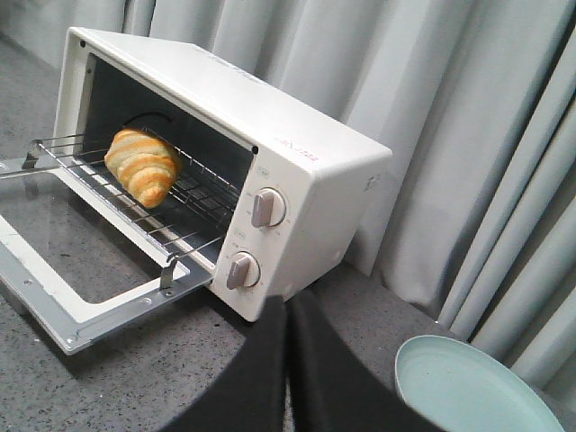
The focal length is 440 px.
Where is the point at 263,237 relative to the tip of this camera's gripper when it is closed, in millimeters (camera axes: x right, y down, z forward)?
(-29, -2, 313)

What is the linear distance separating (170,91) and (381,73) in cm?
31.3

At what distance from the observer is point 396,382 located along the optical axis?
449 millimetres

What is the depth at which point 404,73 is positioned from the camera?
59.7cm

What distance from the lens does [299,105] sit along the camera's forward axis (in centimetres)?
58.9

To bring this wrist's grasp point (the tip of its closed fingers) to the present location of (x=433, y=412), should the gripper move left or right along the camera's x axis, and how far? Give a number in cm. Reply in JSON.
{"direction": "right", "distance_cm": 15.0}

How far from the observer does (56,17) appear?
0.973 m

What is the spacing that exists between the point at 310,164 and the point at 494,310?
1.273 feet

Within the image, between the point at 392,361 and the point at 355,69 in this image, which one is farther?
the point at 355,69

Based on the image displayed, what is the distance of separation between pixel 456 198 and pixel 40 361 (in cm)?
52.7

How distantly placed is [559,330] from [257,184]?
1.413 feet

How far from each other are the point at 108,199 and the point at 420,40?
0.446 m

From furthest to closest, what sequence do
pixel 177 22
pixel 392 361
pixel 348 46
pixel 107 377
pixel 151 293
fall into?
pixel 177 22 > pixel 348 46 > pixel 392 361 > pixel 151 293 > pixel 107 377

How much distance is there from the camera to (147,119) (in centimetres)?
64.8

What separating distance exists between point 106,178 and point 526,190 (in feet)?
1.748

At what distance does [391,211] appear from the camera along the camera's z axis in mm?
668

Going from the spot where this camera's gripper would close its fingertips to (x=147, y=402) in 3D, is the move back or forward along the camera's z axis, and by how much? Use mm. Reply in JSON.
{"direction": "forward", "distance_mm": 252}

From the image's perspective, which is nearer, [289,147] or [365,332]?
[289,147]

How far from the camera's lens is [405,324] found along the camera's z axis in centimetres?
60.6

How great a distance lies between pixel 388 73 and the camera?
618mm

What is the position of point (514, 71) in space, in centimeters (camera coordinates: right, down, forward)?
(27.7, -16.8, 55.4)

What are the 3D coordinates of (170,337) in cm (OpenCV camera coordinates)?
(-12.0, 13.0, 43.8)

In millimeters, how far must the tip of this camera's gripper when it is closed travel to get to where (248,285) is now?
335

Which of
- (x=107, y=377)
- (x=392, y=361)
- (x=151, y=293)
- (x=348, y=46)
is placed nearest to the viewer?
(x=107, y=377)

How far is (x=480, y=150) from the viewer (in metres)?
0.595

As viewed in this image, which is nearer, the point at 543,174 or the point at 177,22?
the point at 543,174

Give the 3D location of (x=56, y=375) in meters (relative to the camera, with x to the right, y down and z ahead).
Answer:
(-0.191, 0.137, 0.360)
